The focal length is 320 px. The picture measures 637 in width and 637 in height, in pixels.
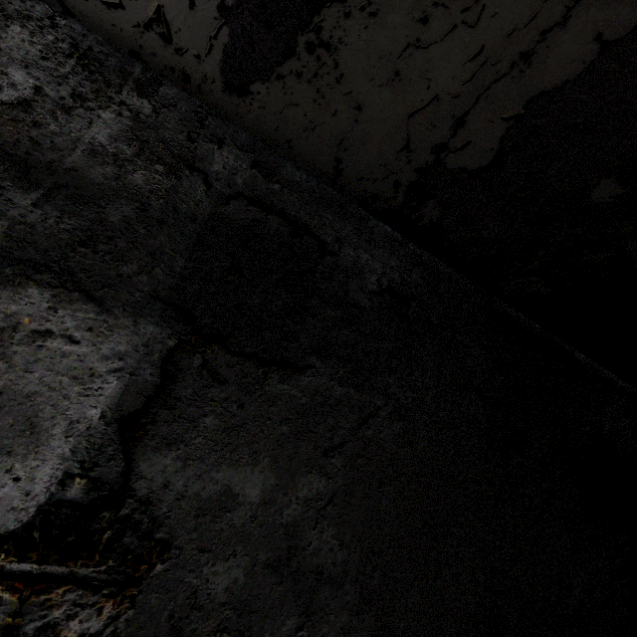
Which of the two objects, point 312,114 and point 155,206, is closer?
point 155,206

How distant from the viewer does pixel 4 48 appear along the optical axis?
6.33 feet

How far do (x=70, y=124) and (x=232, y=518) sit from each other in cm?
262

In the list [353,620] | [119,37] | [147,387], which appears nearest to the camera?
[147,387]

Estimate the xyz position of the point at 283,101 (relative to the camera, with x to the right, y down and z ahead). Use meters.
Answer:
(-0.26, -1.62, 2.37)

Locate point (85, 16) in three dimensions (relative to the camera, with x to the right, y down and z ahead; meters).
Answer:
(-1.58, -2.05, 2.16)

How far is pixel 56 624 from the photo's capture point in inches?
56.1

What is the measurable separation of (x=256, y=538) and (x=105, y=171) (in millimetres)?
2473

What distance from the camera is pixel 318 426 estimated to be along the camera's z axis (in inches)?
91.1

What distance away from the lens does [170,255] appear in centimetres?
210

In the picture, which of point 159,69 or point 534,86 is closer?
point 534,86

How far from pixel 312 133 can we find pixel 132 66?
1.37 meters

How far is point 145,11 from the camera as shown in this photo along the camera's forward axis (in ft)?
6.73

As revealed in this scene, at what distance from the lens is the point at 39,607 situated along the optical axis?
4.63 ft

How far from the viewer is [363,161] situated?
2.68 meters

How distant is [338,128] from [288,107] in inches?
16.2

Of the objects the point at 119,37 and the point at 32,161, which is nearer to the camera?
the point at 32,161

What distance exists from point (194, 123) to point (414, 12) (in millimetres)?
1651

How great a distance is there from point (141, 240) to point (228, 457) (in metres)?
1.47

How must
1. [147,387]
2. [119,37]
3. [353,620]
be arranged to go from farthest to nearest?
1. [119,37]
2. [353,620]
3. [147,387]

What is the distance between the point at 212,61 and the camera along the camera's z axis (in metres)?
2.23

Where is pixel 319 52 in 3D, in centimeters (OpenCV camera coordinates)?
(1, -171, 204)

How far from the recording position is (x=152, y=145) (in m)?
2.24
